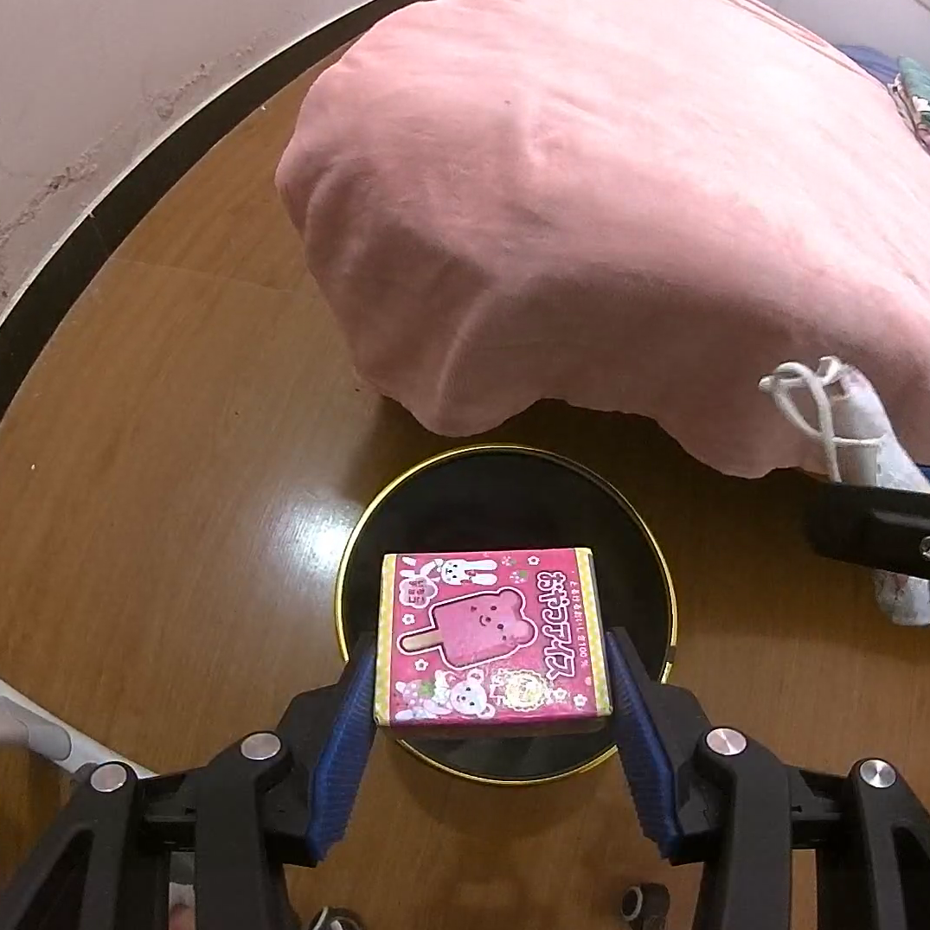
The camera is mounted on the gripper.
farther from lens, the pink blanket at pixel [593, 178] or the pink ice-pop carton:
The pink blanket.
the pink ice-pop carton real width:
48 mm.
